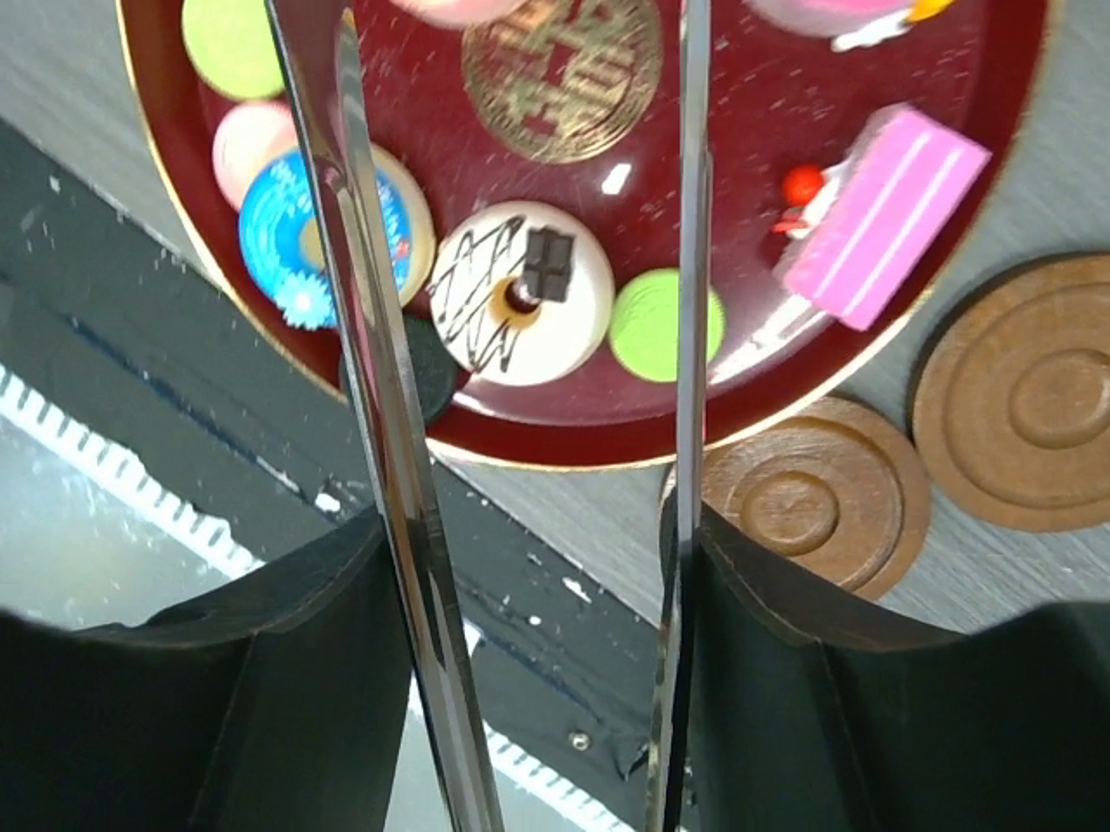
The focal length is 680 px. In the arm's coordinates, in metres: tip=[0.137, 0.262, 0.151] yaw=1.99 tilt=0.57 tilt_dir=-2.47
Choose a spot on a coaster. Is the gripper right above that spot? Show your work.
Coaster: at (1012, 399)
Spot straight below the gripper: (600, 356)
Error right in the picture ≈ 0.157 m
Error up in the picture ≈ -0.009 m
Picture right, in the arm's axes = (cos(yaw), sin(yaw)) = (cos(1.99), sin(1.99)) = (-0.407, 0.913)
Picture up, in the arm's axes = (-sin(yaw), cos(yaw)) = (-0.913, -0.407)
Move = error right * picture right + error up * picture up = 0.157 * (-0.407, 0.913) + (-0.009) * (-0.913, -0.407) = (-0.056, 0.147) m
Target = tip + move = (0.137, 0.262) + (-0.056, 0.147) = (0.081, 0.409) m
Distance to move = sqrt((-0.056)^2 + 0.147^2) = 0.157 m
Lined up (within 0.02 m)? 0.157 >= 0.02, so no
